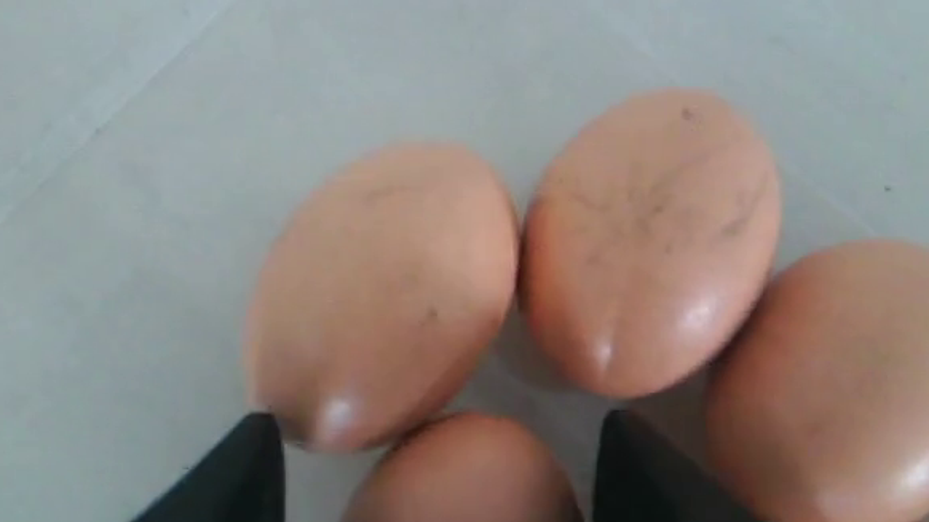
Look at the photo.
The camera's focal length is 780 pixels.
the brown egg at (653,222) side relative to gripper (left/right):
right
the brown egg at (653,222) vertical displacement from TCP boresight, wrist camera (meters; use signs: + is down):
-0.034
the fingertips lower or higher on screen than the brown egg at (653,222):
lower
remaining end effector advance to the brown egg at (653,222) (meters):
0.018
